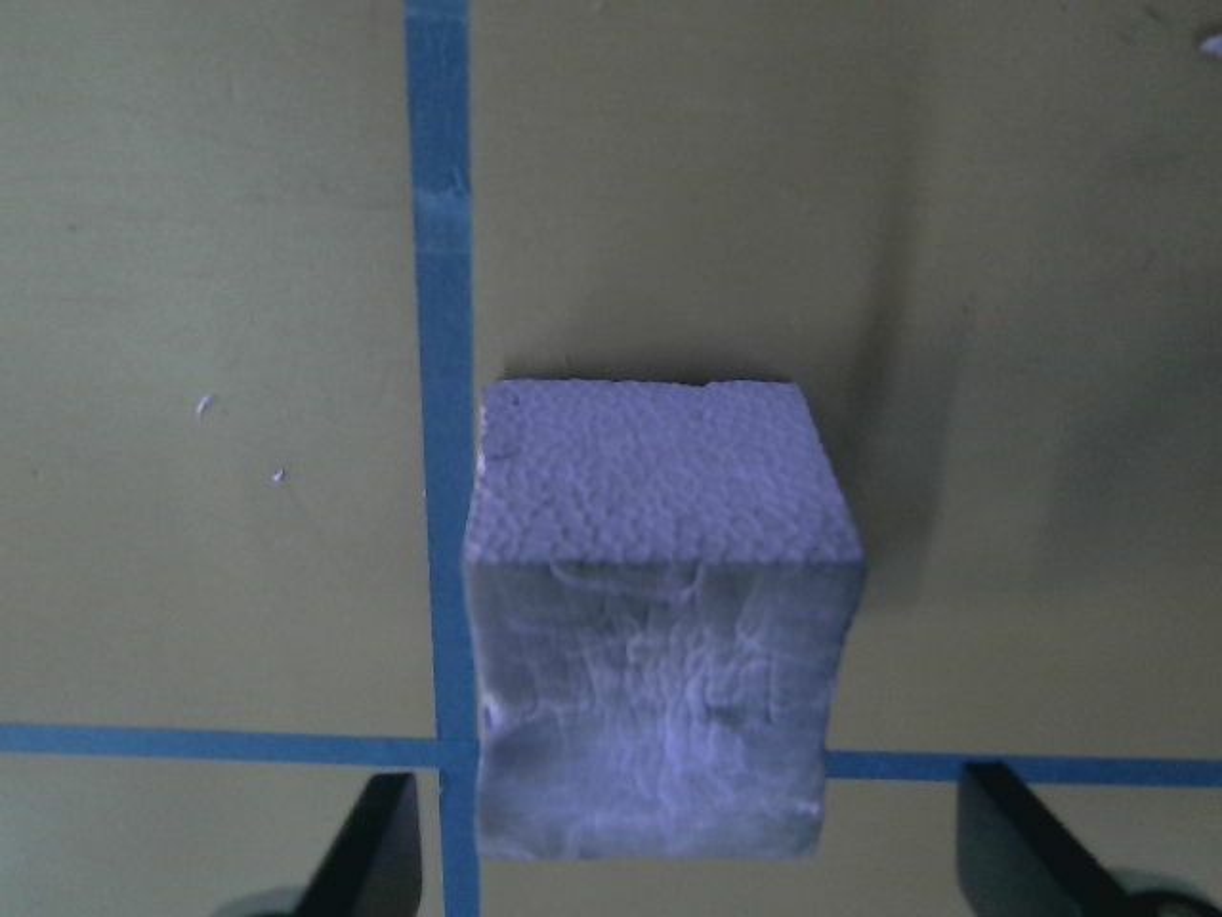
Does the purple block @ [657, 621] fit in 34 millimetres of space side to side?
No.
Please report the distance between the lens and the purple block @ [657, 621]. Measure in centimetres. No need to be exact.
13 centimetres.
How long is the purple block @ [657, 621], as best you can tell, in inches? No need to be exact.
3 inches.
